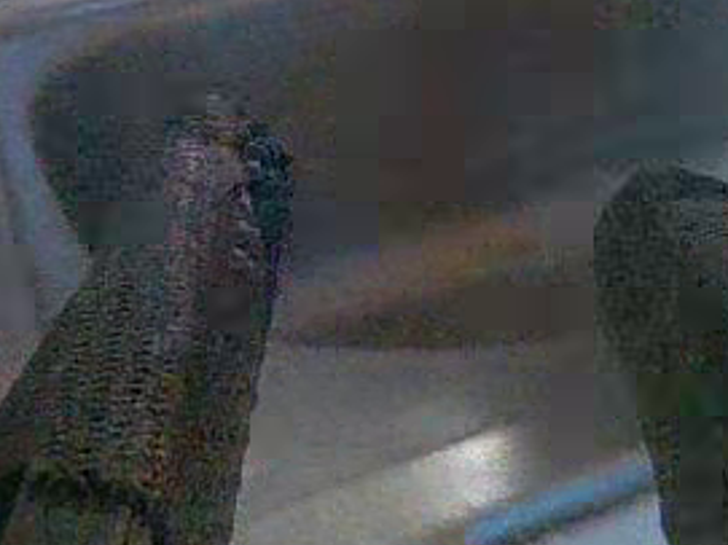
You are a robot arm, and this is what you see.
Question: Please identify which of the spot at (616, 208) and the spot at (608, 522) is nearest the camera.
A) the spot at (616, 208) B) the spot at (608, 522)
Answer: A) the spot at (616, 208)

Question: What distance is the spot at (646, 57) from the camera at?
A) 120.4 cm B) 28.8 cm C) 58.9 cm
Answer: C) 58.9 cm

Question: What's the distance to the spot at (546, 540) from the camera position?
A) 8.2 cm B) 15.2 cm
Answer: B) 15.2 cm

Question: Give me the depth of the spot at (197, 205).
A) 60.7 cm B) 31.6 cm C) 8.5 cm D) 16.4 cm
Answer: C) 8.5 cm

